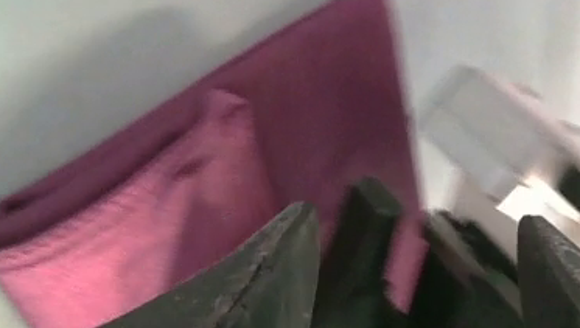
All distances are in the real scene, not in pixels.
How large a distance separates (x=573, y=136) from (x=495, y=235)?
0.053 metres

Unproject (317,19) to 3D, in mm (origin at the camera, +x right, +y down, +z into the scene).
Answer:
(11, -51, 235)

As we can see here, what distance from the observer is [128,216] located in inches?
7.48

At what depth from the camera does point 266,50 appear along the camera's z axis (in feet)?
0.734

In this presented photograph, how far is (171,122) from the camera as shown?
0.205m

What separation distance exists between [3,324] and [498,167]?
0.135 meters

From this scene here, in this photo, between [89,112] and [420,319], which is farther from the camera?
[420,319]

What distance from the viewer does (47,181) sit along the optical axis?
0.186 metres

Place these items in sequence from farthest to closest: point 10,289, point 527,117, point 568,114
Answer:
1. point 568,114
2. point 10,289
3. point 527,117

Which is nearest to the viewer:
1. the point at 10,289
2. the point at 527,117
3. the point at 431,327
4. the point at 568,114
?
the point at 527,117

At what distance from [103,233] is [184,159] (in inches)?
1.35

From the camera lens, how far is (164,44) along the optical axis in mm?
205

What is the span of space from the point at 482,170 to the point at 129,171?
9.7cm

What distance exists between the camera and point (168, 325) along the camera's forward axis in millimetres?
87

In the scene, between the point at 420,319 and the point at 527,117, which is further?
the point at 420,319

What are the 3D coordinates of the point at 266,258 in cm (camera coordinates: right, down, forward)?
(-0.3, 1.6, 11.3)

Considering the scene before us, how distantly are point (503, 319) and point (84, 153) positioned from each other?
0.415 feet

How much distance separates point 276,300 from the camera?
9.5 cm

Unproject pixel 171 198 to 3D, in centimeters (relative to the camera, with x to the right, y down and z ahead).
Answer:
(-3.3, 1.0, 20.4)

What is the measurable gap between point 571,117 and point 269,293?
458 mm

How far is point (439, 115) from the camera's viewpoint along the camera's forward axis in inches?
6.94

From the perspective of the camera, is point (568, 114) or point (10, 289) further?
point (568, 114)

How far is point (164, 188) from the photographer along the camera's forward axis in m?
0.201
